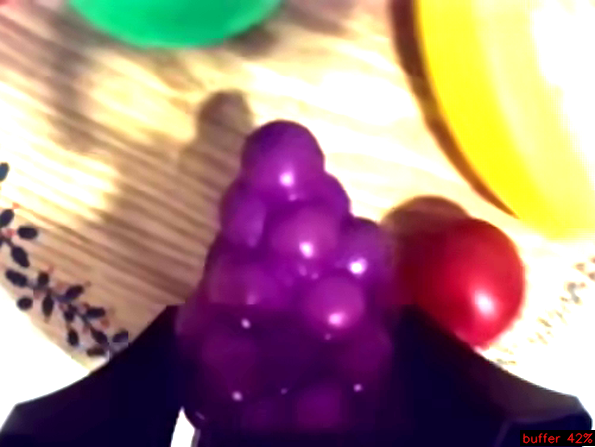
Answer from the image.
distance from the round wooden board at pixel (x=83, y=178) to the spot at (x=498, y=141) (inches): 5.4
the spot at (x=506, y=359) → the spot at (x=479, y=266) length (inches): 3.7
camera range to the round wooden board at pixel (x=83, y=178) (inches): 5.7
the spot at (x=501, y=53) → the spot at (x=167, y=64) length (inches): 4.1
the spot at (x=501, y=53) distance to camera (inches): 4.6
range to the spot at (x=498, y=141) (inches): 5.2
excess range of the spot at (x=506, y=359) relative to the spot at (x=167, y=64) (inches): 2.5
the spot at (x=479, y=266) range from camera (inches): 5.5
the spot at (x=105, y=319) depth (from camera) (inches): 6.4
